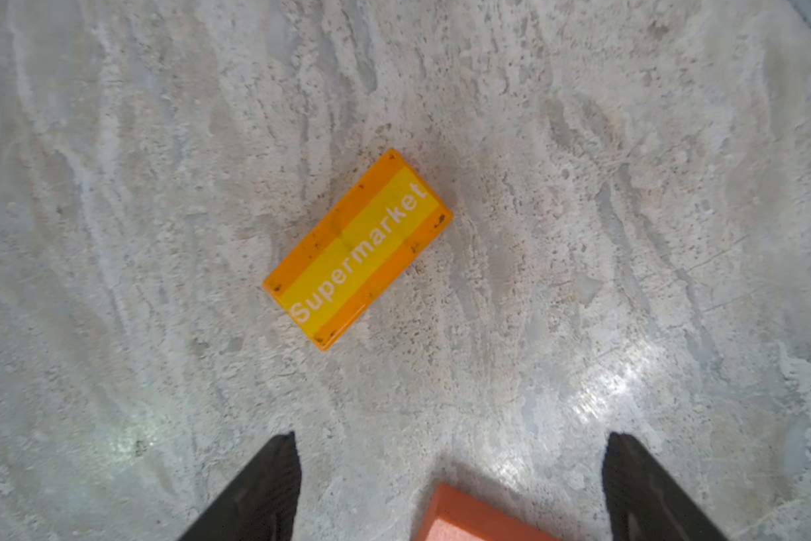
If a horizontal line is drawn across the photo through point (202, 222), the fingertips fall below it.
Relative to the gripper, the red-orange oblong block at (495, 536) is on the right.
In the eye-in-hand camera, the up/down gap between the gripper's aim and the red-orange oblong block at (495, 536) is 0.064 meters down.
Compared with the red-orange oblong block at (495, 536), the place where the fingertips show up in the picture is higher.
